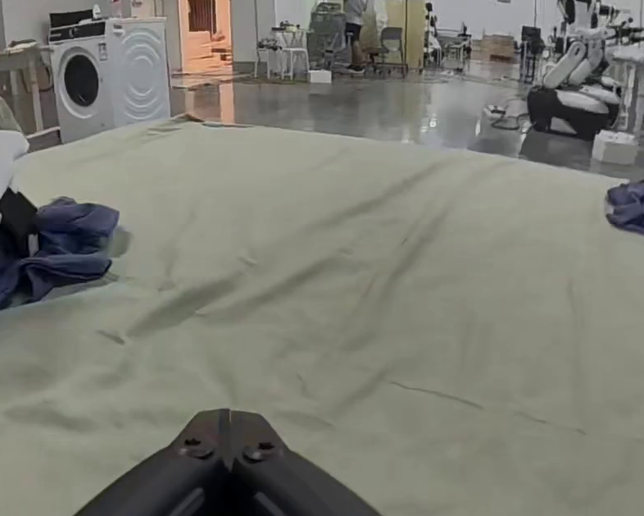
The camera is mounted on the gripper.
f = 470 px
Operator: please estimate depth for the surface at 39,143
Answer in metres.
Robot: 2.915 m
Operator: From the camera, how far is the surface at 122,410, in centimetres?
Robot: 28.0 cm
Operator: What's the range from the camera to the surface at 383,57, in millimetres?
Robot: 7066 mm
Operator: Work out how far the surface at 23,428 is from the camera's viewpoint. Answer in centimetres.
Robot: 25.0 cm
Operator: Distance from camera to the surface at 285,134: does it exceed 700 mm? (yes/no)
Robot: yes
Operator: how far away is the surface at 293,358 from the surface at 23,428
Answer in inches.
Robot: 7.9 in
